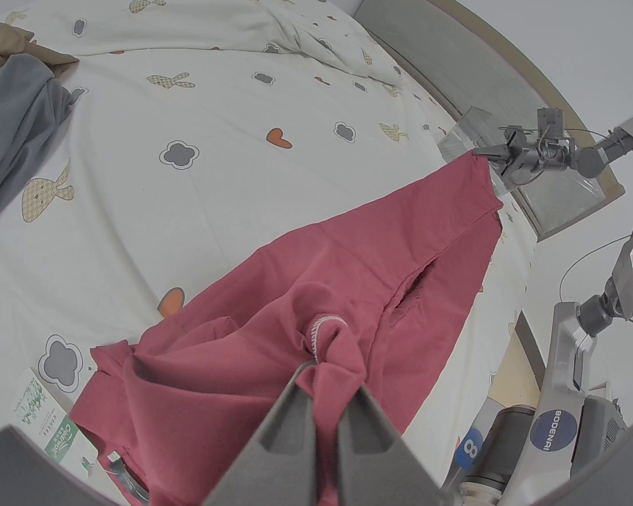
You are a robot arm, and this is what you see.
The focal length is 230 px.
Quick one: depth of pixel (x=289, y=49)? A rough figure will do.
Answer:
45 cm.
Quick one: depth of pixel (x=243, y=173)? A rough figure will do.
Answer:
26 cm.
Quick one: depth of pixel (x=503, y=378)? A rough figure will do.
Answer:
80 cm.
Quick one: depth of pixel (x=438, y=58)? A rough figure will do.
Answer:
74 cm.
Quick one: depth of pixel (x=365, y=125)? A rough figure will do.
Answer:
43 cm.
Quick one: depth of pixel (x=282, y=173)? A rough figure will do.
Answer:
29 cm.
